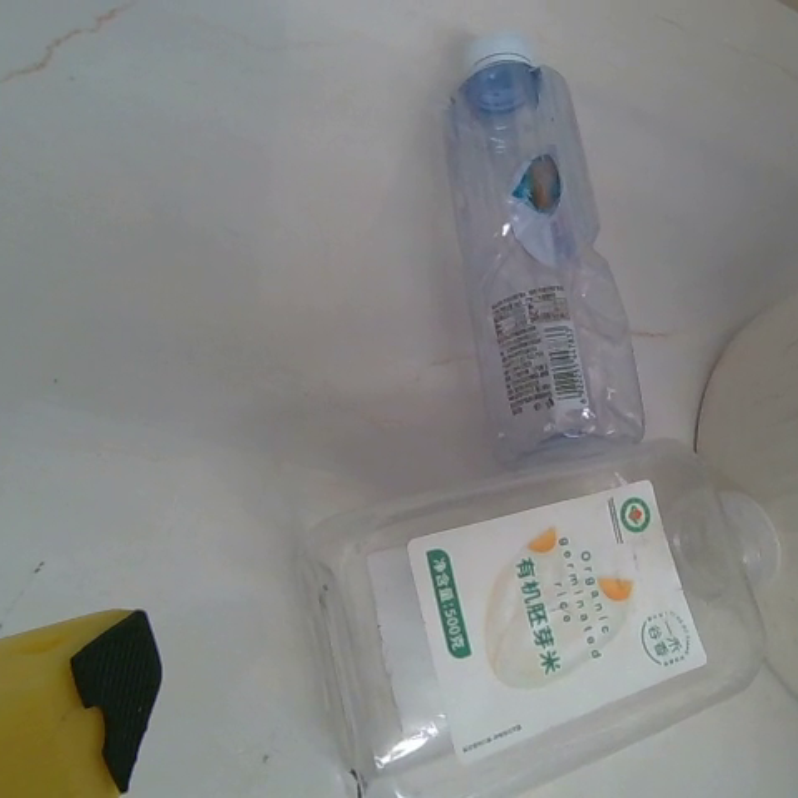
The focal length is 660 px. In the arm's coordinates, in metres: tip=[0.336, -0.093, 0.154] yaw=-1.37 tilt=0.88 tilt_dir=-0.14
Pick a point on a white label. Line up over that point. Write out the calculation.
White label: pixel (551, 615)
Where the gripper would land: (351, 645)
Error right in the picture ≈ 0.058 m
Error up in the picture ≈ 0.008 m
Picture right, in the arm's axes = (cos(yaw), sin(yaw)) = (cos(-1.37), sin(-1.37)) = (0.199, -0.980)
Picture up, in the arm's axes = (-sin(yaw), cos(yaw)) = (0.980, 0.199)
Move = error right × picture right + error up × picture up = 0.058 × (0.199, -0.980) + 0.008 × (0.980, 0.199) = (0.019, -0.055) m
Goal = tip + move = (0.336, -0.093) + (0.019, -0.055) = (0.355, -0.148) m
Distance to move = √(0.019² + (-0.055)²) = 0.058 m
Already lined up (within 0.02 m)? 0.058 ≥ 0.02, so no
